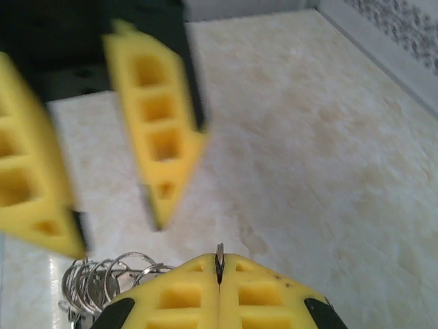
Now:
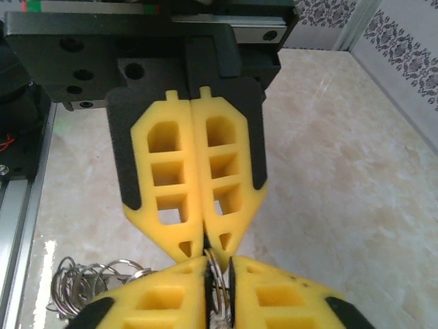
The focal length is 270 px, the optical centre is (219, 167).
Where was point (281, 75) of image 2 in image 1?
[247, 45]
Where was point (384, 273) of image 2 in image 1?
[376, 233]
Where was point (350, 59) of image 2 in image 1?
[318, 16]
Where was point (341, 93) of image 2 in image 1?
[312, 54]
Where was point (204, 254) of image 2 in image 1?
moved
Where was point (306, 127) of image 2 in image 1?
[279, 95]
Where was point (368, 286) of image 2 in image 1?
[361, 249]
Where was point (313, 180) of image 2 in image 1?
[292, 150]
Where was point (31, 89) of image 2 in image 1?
out of view
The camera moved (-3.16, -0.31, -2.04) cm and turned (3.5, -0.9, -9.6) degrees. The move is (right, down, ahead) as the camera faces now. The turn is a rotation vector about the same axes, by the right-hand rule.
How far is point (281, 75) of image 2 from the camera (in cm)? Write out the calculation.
Same point in image 1: (247, 45)
Lens distortion: small
Without the rotation = (247, 45) rotated by (-3.5, 0.9, 9.6) degrees = (269, 71)
Disparity in x = 269 - 281 = -12 px
Pixels from centre = 269 - 219 = 50 px
Depth = (focal length * move right - pixels from centre * move ahead) / disparity = (270 * (-3.16) - 50 * (-2.04)) / (-12) = (-853.2 - (-102)) / (-12) = -751.2 / (-12) = 62.6 cm
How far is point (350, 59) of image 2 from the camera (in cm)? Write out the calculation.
Same point in image 1: (318, 16)
Lens distortion: small
Without the rotation = (318, 16) rotated by (-3.5, 0.9, 9.6) degrees = (342, 54)
Disparity in x = 342 - 350 = -8 px, too small to triangulate
Depth ≈ 72.0 cm
